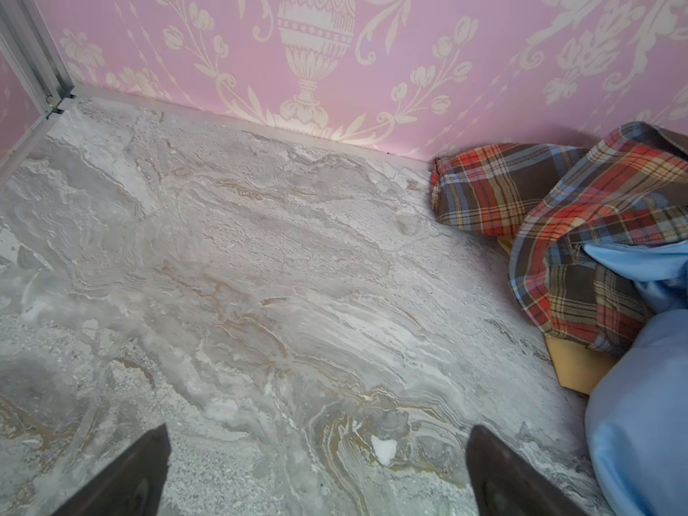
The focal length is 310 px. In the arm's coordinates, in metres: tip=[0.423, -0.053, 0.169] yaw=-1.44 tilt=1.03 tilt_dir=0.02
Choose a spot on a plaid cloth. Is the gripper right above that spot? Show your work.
Plaid cloth: at (653, 186)
Where the gripper would land: (275, 461)
Offset right in the image ≈ 0.295 m
Offset up in the image ≈ 0.183 m
Image right, in the arm's axes = (cos(yaw), sin(yaw)) = (cos(-1.44), sin(-1.44)) = (0.130, -0.991)
Image up, in the arm's axes = (-sin(yaw), cos(yaw)) = (0.991, 0.130)
Move = offset right · image right + offset up · image up = 0.295 · (0.130, -0.991) + 0.183 · (0.991, 0.130) = (0.220, -0.269) m
New position = tip + move = (0.423, -0.053) + (0.220, -0.269) = (0.643, -0.322) m
Distance to move = √(0.220² + (-0.269)²) = 0.348 m
Lined up (within 0.02 m)? 0.348 ≥ 0.02, so no
